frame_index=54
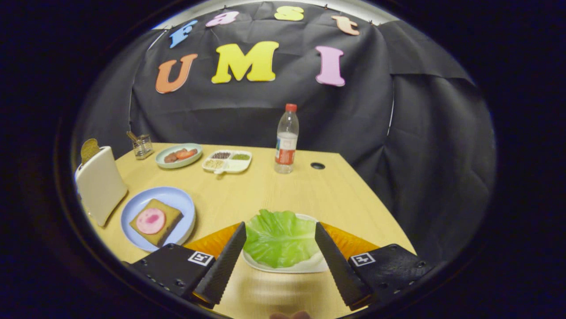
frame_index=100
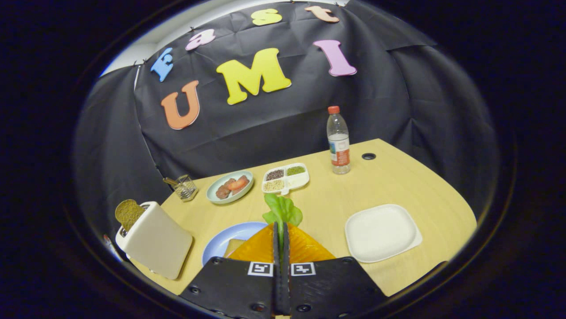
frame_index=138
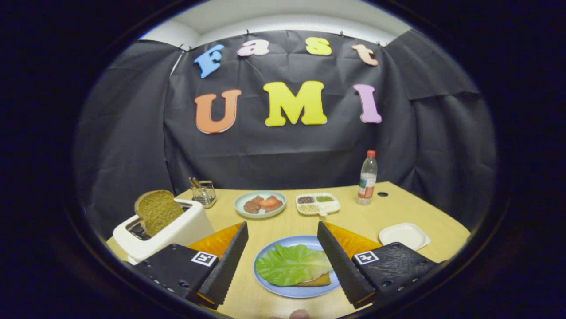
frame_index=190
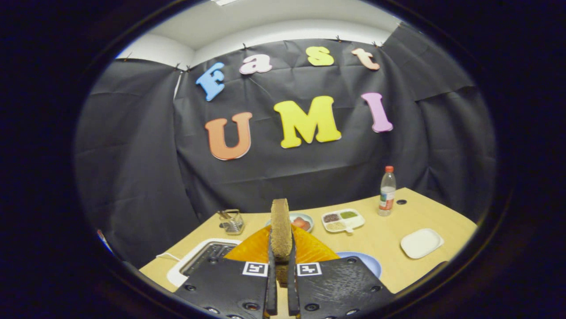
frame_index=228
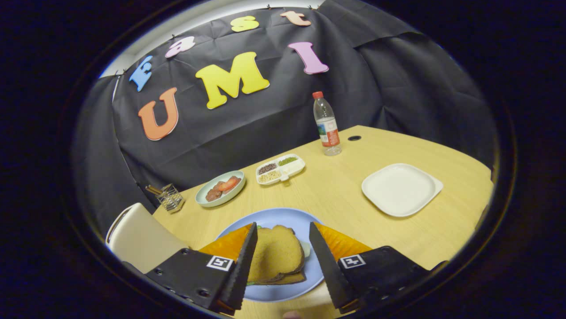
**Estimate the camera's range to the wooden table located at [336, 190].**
292mm

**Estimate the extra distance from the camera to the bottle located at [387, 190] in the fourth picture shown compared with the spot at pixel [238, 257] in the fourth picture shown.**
354mm

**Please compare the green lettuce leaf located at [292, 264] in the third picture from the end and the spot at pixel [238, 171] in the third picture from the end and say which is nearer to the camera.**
the green lettuce leaf located at [292, 264] in the third picture from the end

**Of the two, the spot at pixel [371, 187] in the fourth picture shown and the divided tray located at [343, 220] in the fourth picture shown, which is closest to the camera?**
the divided tray located at [343, 220] in the fourth picture shown

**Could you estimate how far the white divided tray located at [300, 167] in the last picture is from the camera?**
442mm

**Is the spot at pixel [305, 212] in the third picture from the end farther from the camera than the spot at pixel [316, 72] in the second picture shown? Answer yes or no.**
no

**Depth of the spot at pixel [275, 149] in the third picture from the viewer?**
805mm

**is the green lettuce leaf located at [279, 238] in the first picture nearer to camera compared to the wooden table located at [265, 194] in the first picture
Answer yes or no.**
yes

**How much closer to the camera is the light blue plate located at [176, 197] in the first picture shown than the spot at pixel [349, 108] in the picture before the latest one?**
507mm

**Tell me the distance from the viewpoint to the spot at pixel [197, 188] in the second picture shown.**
587mm

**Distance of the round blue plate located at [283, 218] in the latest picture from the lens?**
244mm

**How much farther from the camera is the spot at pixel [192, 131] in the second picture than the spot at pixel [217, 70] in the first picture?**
140mm

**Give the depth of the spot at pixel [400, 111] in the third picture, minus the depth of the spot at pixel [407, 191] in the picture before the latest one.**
112mm

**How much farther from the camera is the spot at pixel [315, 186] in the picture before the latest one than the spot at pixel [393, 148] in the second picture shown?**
293mm

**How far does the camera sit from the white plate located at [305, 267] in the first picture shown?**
144mm

